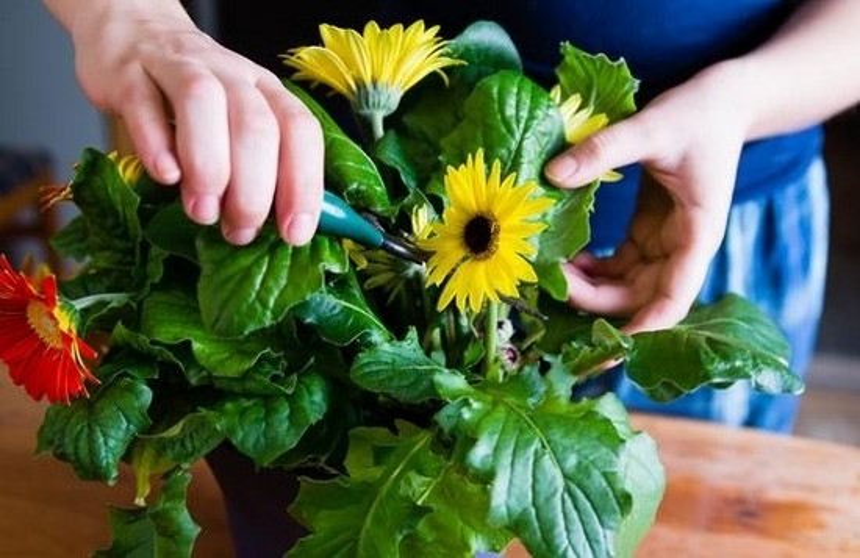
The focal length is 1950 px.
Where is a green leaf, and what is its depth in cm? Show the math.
Position in the image: (713, 352)
Edges: (627, 360), (788, 347)
Size in pixels = √((788 - 627)² + (360 - 347)²) = 162 px
Actual size ≈ 9.1 cm
Depth = focal length · actual size / size in pixels = 1950 · 9.1 / 162 = 109.5 cm
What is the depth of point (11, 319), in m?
1.039
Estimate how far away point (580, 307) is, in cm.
116.9
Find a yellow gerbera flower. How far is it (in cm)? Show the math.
Position in the image: (372, 63)
Edges: (286, 64), (460, 61)
Size in pixels = √((460 - 286)² + (64 - 61)²) = 174 px
Actual size ≈ 9.7 cm
Depth = focal length · actual size / size in pixels = 1950 · 9.7 / 174 = 108.7 cm
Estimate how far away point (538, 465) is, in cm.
100.1
